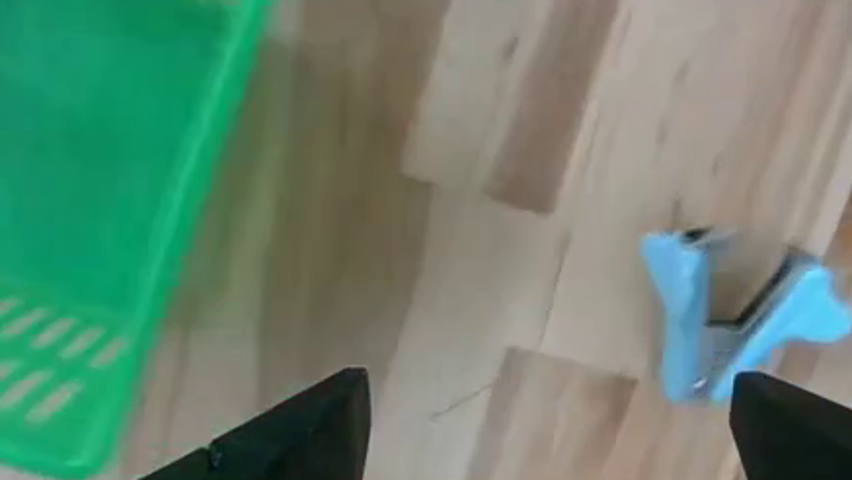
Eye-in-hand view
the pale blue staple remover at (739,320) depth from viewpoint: 7.3 inches
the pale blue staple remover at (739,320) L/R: right
